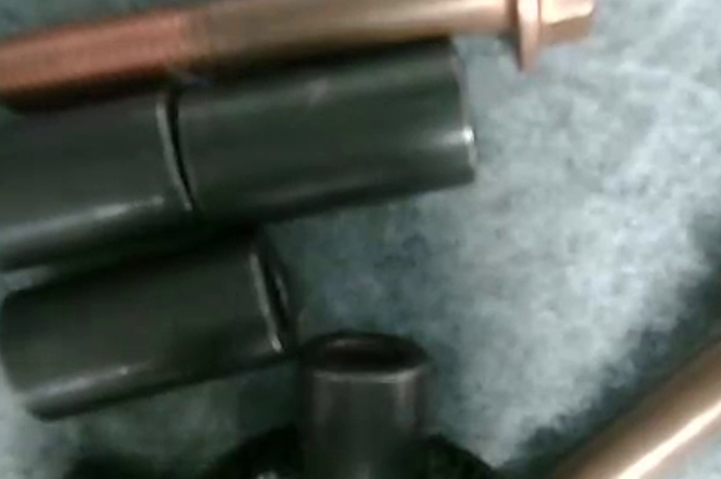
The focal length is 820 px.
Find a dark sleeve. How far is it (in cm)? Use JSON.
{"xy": [362, 416], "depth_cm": 9.8}
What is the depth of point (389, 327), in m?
0.113
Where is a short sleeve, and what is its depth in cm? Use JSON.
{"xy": [144, 322], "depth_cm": 9.8}
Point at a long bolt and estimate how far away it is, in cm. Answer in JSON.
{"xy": [291, 15], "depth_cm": 9.4}
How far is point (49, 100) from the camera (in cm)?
10.0
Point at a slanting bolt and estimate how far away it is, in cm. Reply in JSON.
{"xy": [692, 396], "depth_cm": 10.5}
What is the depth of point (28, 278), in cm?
11.0
